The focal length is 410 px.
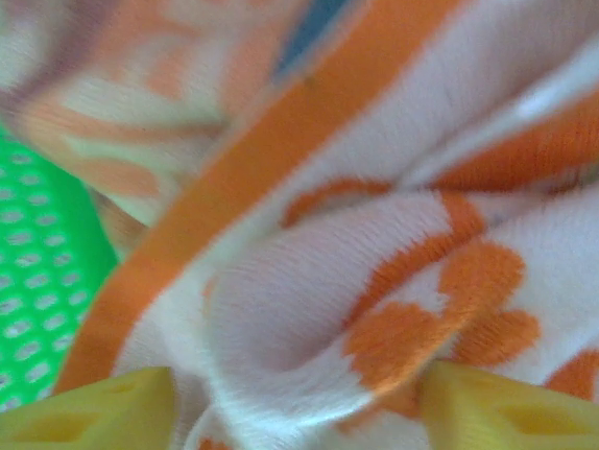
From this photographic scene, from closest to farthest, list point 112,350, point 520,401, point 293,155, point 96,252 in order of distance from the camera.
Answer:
point 520,401 < point 293,155 < point 112,350 < point 96,252

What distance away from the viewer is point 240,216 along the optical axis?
0.103m

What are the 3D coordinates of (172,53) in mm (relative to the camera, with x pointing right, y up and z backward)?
(-28, 38, -90)

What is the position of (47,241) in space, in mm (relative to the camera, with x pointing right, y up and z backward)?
(-82, -5, -130)

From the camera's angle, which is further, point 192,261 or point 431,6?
point 192,261

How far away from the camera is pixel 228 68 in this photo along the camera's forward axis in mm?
88

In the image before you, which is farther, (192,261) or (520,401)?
(192,261)

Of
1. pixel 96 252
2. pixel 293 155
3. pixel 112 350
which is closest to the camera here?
pixel 293 155

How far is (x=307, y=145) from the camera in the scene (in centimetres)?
9.3

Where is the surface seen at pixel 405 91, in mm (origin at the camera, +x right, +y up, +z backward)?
(23, 29, -88)

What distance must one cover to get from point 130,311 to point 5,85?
7.0 cm

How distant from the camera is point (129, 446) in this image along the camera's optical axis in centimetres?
7.0

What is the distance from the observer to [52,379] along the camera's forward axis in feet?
0.393

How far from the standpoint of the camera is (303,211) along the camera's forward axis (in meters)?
0.100

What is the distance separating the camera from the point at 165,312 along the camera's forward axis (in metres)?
0.124

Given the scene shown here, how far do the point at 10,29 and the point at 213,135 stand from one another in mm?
56

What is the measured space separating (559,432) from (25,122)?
0.133m

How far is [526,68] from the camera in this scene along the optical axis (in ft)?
0.284

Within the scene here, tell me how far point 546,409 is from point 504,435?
0.052 feet

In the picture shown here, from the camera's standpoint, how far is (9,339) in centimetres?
11.2

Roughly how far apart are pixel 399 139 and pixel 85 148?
79mm

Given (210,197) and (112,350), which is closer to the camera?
(210,197)

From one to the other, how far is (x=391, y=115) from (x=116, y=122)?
65 millimetres
